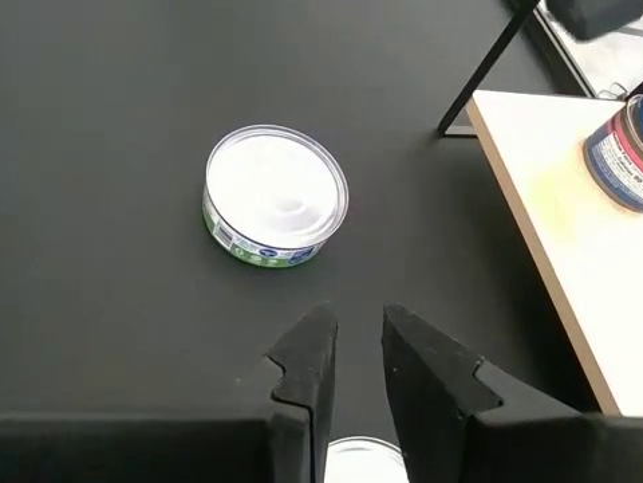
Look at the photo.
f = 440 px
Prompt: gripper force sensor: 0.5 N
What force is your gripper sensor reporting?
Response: My gripper force sensor reads 0.5 N.

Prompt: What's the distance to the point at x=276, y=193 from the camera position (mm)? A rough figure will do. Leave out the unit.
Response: 251

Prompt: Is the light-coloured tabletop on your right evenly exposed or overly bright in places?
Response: Overly bright in places

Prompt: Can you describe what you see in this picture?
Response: Your dark gripper jaws are over a dark grey surface with a low round can on it, and at the right there is a light-topped board with another can on it.

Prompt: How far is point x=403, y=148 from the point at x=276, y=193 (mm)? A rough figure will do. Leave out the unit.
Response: 144

